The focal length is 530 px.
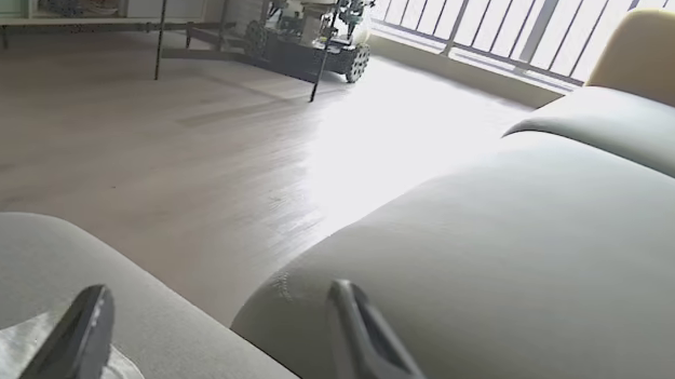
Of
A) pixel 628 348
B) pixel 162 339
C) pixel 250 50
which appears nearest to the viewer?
pixel 162 339

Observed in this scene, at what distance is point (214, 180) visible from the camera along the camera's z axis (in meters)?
1.561

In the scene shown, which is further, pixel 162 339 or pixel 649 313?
pixel 649 313

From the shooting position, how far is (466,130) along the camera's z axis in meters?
2.799

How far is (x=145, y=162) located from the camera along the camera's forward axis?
1.536m

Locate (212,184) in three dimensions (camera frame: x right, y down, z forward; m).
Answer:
(-0.359, -0.019, 1.530)

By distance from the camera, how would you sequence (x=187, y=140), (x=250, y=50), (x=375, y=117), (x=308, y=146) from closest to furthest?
(x=187, y=140) < (x=308, y=146) < (x=375, y=117) < (x=250, y=50)

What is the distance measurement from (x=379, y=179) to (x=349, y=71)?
129.6 centimetres

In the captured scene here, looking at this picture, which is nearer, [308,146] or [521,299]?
[521,299]

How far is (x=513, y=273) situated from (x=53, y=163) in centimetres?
120.2

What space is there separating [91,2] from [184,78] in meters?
0.563

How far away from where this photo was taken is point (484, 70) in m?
3.804

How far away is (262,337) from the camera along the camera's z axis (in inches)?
22.17

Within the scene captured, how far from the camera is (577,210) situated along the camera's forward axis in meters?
0.964

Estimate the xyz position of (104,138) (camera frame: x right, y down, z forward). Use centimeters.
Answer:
(-72.4, -16.8, 159.6)

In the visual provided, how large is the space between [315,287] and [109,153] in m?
1.174

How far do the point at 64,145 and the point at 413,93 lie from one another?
2191mm

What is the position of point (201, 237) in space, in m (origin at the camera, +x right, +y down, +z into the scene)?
(-0.325, 0.112, 1.262)

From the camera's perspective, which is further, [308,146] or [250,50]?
[250,50]

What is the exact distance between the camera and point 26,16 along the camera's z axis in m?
2.017

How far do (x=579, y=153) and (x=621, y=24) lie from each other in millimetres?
1580

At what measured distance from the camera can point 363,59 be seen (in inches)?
126.14

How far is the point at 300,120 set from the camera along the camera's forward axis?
89.70 inches
